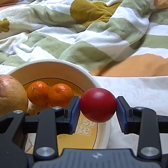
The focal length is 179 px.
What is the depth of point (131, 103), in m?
0.246
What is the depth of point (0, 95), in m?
0.202
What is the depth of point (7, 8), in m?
0.692
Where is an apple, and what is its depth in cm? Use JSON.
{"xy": [5, 96], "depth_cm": 20.2}
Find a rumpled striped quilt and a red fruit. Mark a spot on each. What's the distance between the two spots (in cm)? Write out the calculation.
Rumpled striped quilt: pixel (94, 12), depth ≈ 60.2 cm
Red fruit: pixel (98, 105), depth ≈ 12.8 cm
Difference across the image ≈ 19.4 cm
Depth difference = 60.2 - 12.8 = 47.4 cm
Total distance = √(difference across the image² + depth difference²) = √(19.4² + 47.4²) = 51.2 cm
